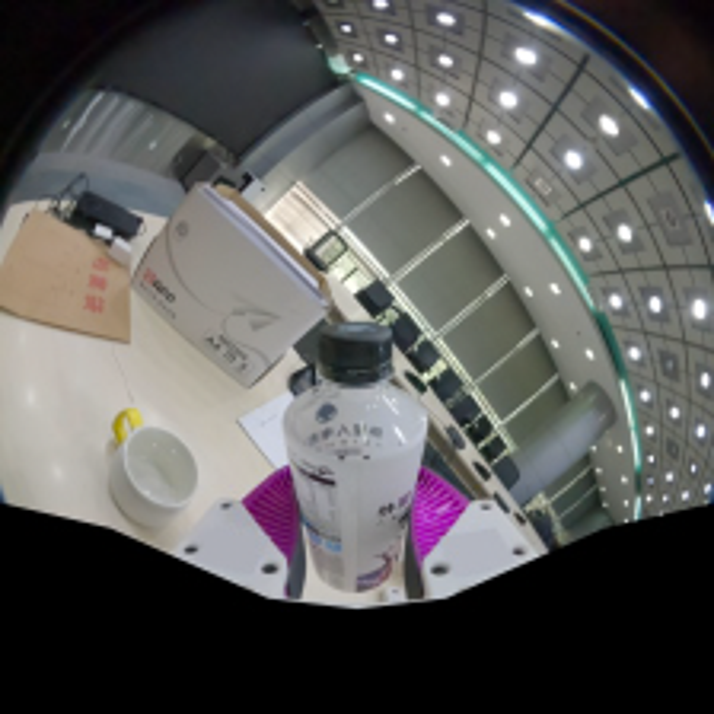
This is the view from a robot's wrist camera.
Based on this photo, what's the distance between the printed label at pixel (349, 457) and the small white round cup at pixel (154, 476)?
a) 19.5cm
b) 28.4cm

b) 28.4cm

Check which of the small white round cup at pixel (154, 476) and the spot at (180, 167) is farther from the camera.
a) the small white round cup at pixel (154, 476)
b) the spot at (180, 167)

b) the spot at (180, 167)

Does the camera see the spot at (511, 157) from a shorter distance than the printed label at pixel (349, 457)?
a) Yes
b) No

b) No

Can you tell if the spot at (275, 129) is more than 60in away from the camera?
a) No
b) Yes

b) Yes

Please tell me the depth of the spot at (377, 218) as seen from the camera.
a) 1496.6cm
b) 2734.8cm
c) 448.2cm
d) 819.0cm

c) 448.2cm

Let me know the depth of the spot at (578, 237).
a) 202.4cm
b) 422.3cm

a) 202.4cm

